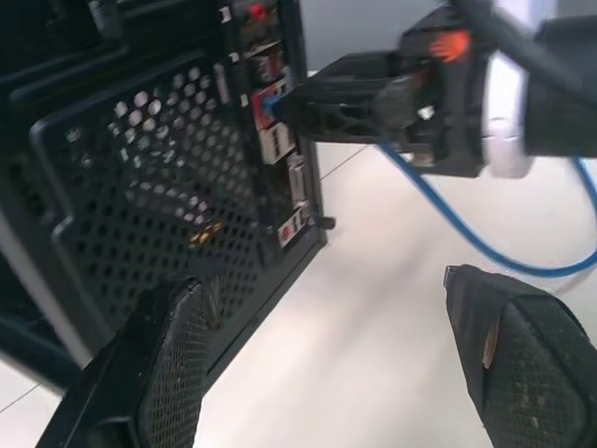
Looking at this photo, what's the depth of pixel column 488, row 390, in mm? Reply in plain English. The distance from the camera to pixel column 488, row 390 is 79 millimetres.
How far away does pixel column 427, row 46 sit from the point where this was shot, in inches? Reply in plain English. Relative to the camera, pixel column 427, row 46 sits at a depth of 6.2 inches.
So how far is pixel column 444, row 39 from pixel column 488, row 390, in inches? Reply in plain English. A string stretched from pixel column 444, row 39 to pixel column 488, row 390 would measure 4.7 inches.
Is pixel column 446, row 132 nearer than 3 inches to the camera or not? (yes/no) No
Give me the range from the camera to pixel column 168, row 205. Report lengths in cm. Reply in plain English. The estimated depth of pixel column 168, row 205 from the camera is 19.5 centimetres.
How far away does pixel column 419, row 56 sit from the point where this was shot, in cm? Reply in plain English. The range from the camera to pixel column 419, row 56 is 16.2 centimetres.
